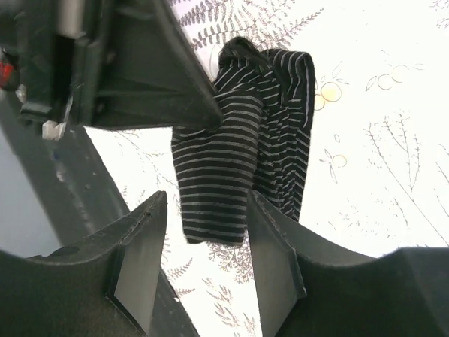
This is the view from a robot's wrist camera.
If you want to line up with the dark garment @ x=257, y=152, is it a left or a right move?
right
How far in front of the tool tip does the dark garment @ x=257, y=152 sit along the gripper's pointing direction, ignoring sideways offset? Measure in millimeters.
44mm
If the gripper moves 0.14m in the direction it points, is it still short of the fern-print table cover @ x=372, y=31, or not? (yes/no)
no
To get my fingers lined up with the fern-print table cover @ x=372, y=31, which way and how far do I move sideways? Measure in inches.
3.7in right
